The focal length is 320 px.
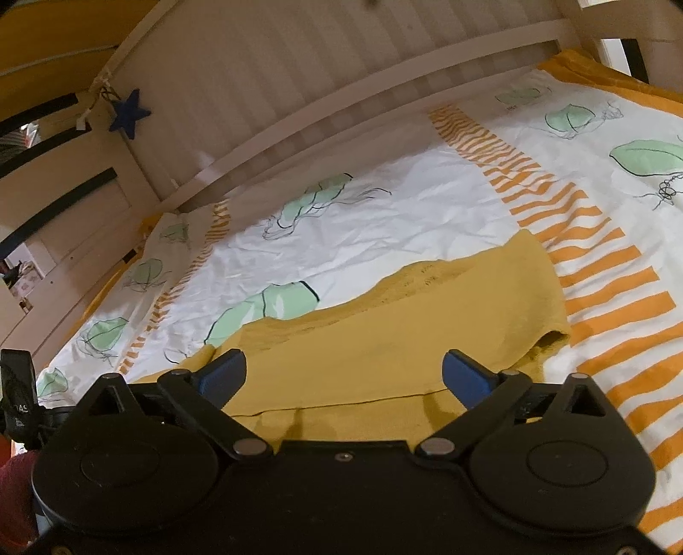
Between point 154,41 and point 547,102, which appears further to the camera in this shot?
point 154,41

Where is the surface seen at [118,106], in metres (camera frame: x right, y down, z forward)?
(-0.979, -0.752, 0.954)

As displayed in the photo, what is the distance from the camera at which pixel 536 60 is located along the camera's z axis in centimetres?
68.6

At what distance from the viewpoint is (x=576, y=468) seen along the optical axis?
40mm

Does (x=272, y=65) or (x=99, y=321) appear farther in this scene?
(x=272, y=65)

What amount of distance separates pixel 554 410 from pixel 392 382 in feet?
0.559

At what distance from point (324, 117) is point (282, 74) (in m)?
0.220

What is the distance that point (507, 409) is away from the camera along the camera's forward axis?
6.7 cm

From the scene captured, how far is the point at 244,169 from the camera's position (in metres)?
1.128

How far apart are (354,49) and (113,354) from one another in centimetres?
113.9

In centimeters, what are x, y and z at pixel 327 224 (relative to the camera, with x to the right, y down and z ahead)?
(-3.1, -10.1, 56.6)

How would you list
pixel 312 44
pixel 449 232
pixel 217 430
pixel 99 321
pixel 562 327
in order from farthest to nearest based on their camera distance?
1. pixel 312 44
2. pixel 99 321
3. pixel 449 232
4. pixel 562 327
5. pixel 217 430

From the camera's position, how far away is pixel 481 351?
208 mm

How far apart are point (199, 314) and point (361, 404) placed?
1.482ft

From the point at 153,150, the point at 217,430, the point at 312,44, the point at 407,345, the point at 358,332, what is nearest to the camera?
the point at 217,430

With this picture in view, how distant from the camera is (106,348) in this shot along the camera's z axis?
2.129ft

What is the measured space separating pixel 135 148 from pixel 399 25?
3.955 ft

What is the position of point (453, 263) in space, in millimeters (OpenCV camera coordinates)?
(108, -17, 302)

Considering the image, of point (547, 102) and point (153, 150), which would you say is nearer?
point (547, 102)

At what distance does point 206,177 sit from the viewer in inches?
44.72

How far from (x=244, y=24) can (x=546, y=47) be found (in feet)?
3.338

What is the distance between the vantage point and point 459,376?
0.113 m

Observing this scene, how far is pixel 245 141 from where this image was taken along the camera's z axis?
1.069 meters
